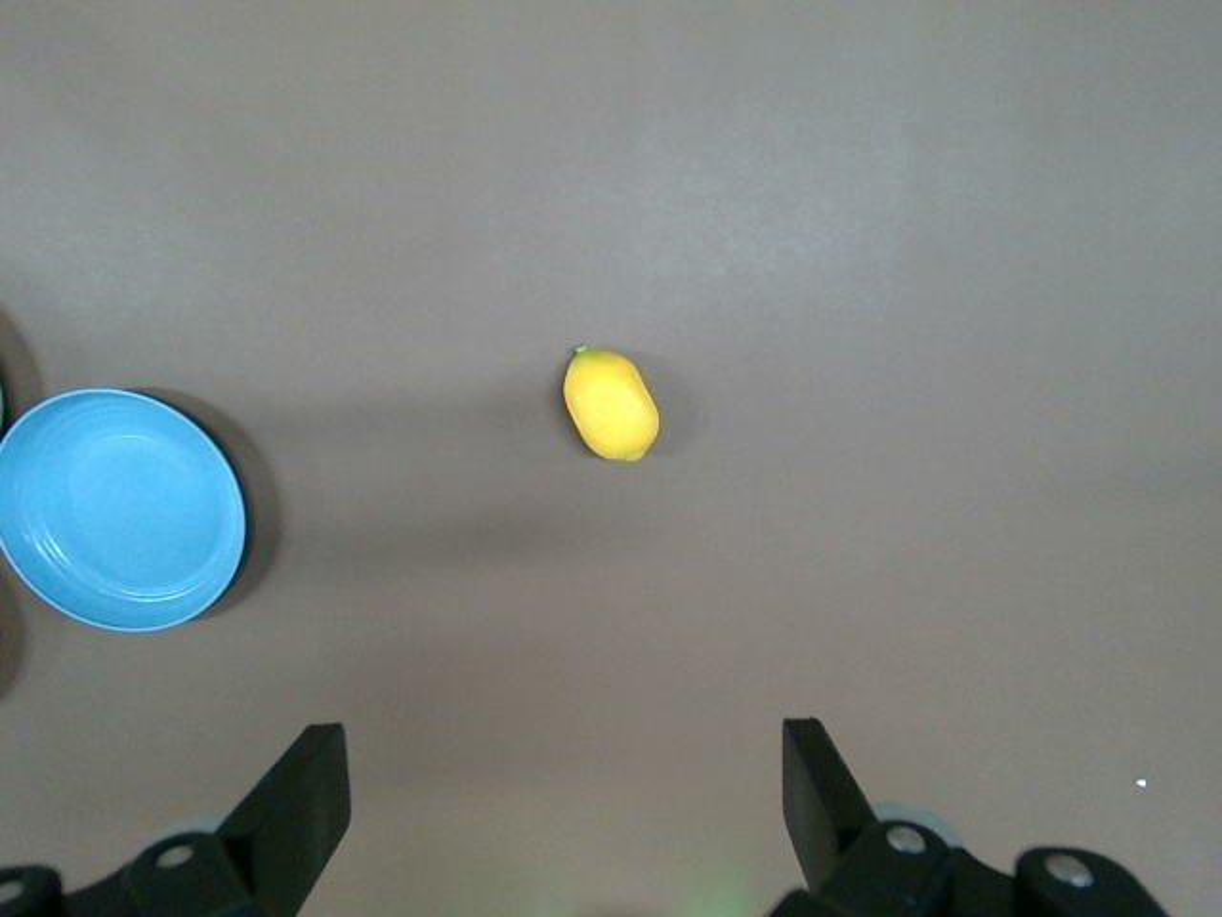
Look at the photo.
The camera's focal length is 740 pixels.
### Could you tell me how far apart the blue plate near (121, 497) and the lemon near (613, 409) really are, in cm?
about 40.3 centimeters

### For my lab report, what is the width of the lemon near (613, 409), in cm?
about 5.7 centimeters

### So how far away from us is the lemon near (613, 409) in this picture, in cm?
about 53.0 centimeters

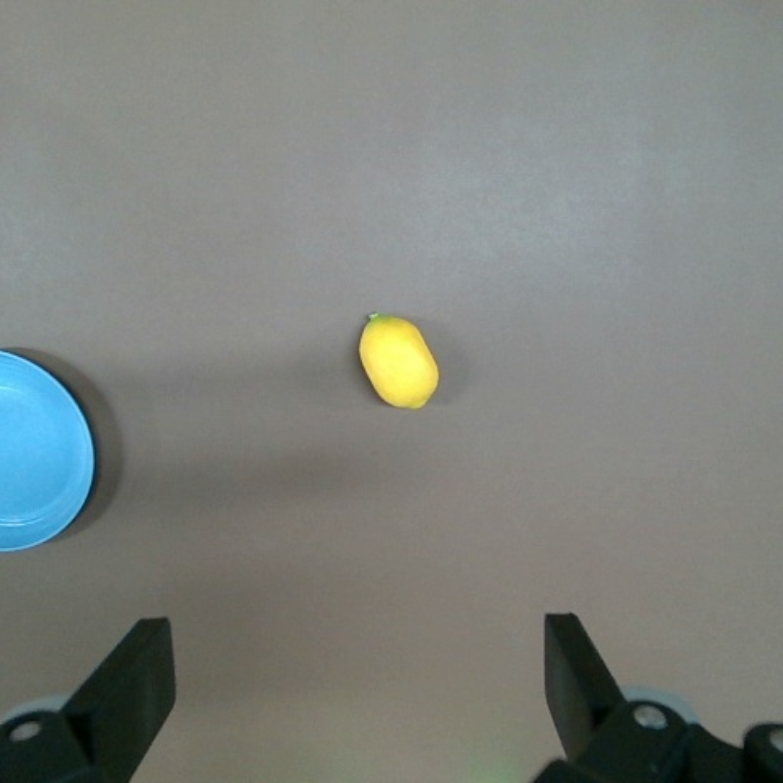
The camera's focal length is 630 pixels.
### So how far away from us is the lemon near (400, 366) in this picture, in cm?
about 54.8 centimeters

